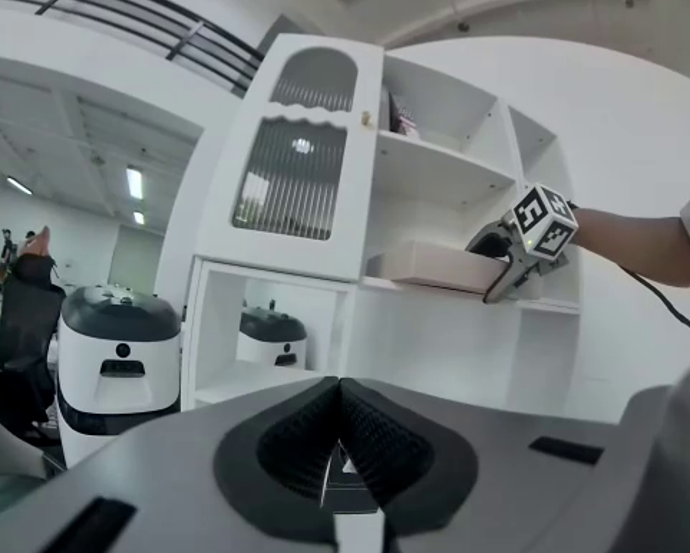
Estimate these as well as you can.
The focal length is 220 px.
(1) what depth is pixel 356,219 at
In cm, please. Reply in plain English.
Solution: From the lens, pixel 356,219 is about 36.8 cm away.
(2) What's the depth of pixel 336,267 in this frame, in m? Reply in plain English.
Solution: The range from the camera to pixel 336,267 is 0.357 m.
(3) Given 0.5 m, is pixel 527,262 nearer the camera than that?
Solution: yep
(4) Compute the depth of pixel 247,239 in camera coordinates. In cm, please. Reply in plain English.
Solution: Pixel 247,239 is at a depth of 34.6 cm.
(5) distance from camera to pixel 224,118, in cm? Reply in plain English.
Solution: Looking through the camera, pixel 224,118 is about 137.5 cm away.
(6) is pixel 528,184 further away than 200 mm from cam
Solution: yep
